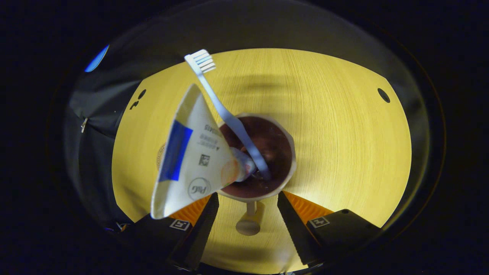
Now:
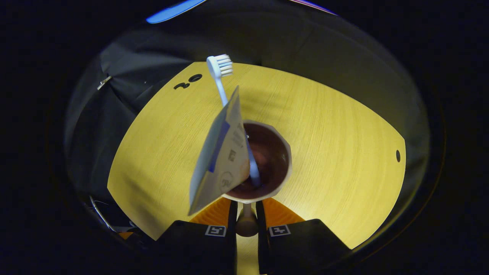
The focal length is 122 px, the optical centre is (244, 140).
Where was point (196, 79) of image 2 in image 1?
[142, 95]
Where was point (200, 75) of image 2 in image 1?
[145, 90]
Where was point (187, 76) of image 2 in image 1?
[137, 95]
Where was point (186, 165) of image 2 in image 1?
[142, 163]
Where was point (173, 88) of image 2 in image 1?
[130, 109]
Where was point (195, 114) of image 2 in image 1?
[141, 123]
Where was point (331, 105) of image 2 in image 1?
[245, 66]
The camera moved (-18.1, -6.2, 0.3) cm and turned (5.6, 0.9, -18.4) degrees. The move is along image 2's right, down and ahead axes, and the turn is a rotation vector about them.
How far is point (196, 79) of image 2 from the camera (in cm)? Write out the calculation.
Match in image 1: (142, 95)
Lens distortion: too large to triangulate
Depth by eye ≈ 36.6 cm
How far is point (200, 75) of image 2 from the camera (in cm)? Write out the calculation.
Match in image 1: (145, 90)
Lens distortion: too large to triangulate
Depth by eye ≈ 37.4 cm
